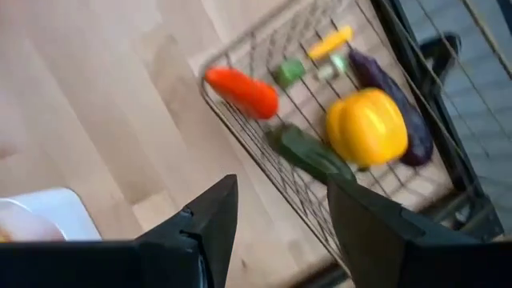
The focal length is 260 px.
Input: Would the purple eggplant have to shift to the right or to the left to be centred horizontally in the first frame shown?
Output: Left.
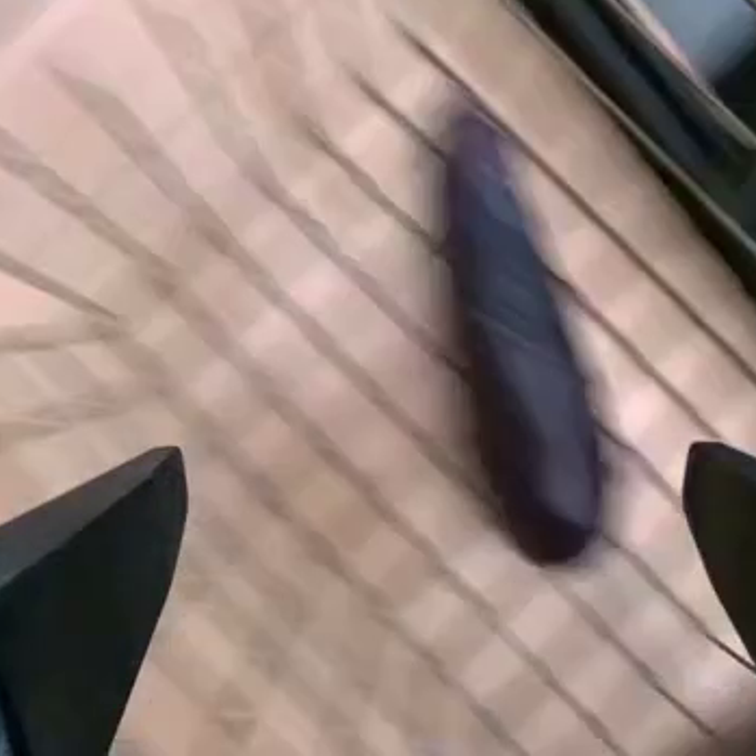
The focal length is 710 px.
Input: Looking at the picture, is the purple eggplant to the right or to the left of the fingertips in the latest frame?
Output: Right.
